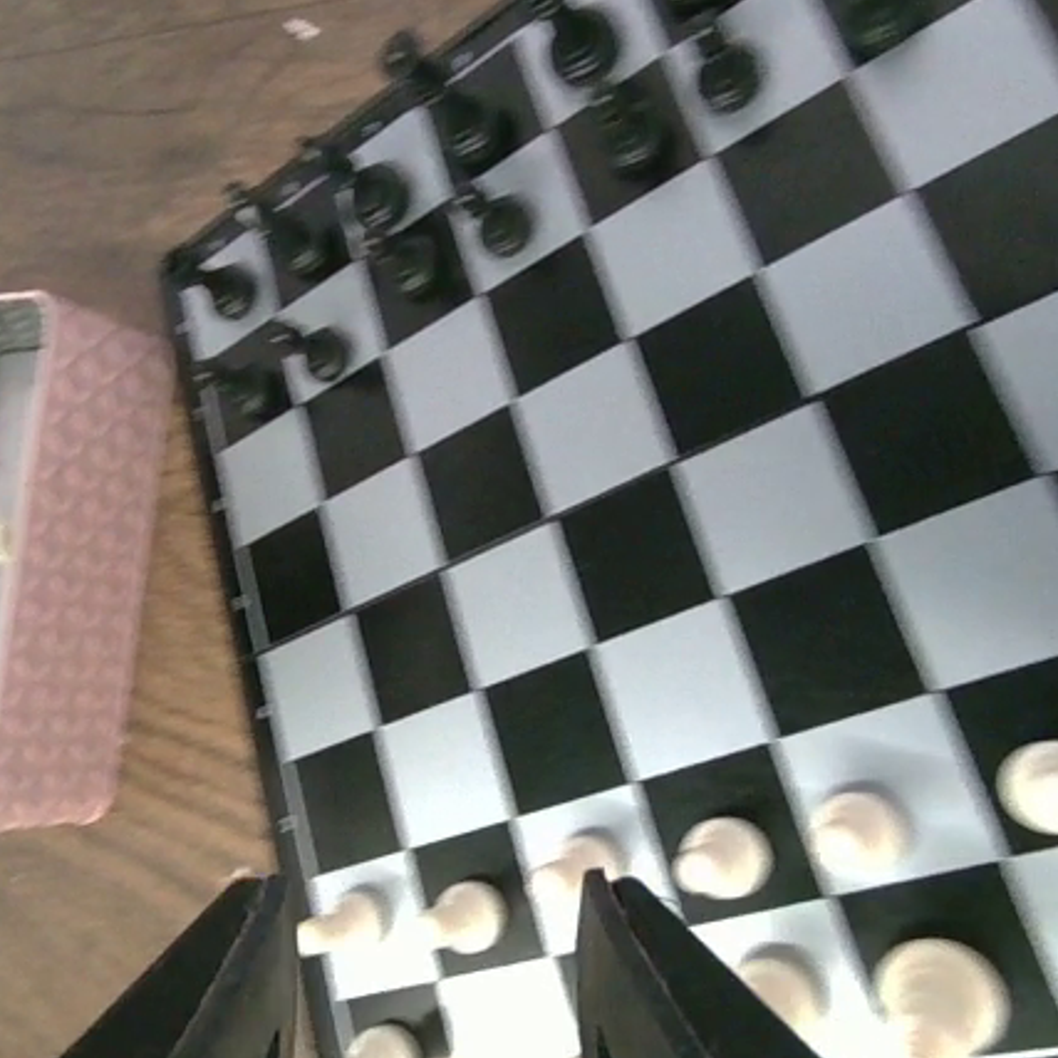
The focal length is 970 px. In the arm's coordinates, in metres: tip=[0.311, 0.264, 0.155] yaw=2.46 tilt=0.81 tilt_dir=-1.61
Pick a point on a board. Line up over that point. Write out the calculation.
Board: at (784, 486)
Spot straight below the gripper: (745, 850)
Gap right in the image ≈ 0.011 m
Gap up in the image ≈ 0.074 m
Image right, in the arm's axes = (cos(yaw), sin(yaw)) = (cos(2.46), sin(2.46)) = (-0.777, 0.630)
Image up, in the arm's axes = (-sin(yaw), cos(yaw)) = (-0.630, -0.777)
Move = gap right × image right + gap up × image up = 0.011 × (-0.777, 0.630) + 0.074 × (-0.630, -0.777) = (-0.055, -0.051) m
Target = tip + move = (0.311, 0.264) + (-0.055, -0.051) = (0.256, 0.213) m
Distance to move = √((-0.055)² + (-0.051)²) = 0.075 m
Lined up to begin with (within 0.02 m)? 0.075 ≥ 0.02, so no
